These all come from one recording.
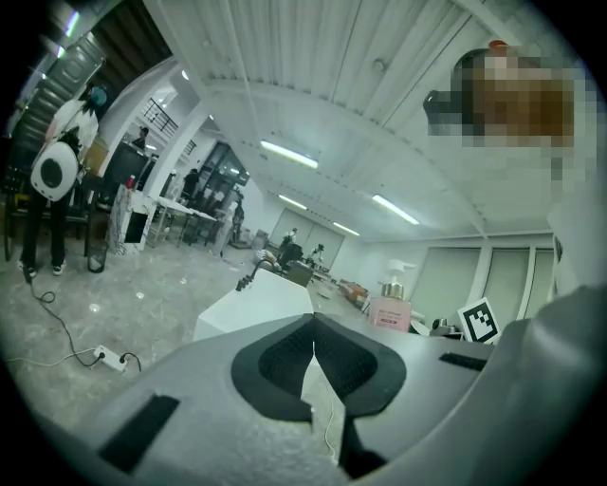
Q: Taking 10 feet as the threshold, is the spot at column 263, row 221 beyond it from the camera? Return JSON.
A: {"estimate": true}
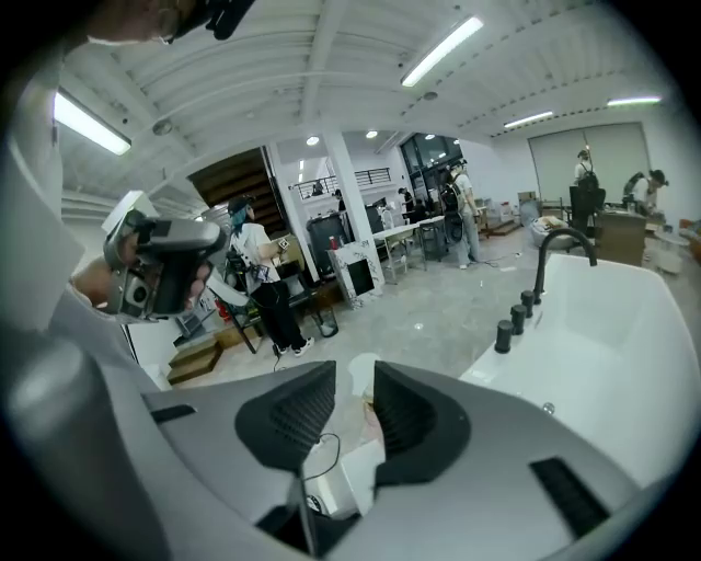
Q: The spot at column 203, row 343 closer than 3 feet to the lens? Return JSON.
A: {"estimate": false}
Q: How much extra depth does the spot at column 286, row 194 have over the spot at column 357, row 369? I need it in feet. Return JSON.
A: {"estimate_ft": 3.3}
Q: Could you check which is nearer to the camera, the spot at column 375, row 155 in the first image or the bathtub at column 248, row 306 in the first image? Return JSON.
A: {"estimate": "bathtub at column 248, row 306 in the first image"}
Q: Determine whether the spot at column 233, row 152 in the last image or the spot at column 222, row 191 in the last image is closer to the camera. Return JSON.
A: {"estimate": "spot at column 233, row 152 in the last image"}
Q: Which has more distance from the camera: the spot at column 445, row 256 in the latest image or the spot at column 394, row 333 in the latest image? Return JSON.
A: {"estimate": "spot at column 445, row 256 in the latest image"}
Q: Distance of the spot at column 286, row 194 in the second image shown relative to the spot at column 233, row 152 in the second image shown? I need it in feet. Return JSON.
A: {"estimate_ft": 3.4}
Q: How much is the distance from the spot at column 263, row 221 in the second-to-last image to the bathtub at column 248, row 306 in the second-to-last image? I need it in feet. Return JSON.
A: {"estimate_ft": 17.7}
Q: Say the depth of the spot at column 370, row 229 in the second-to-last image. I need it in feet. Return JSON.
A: {"estimate_ft": 17.0}
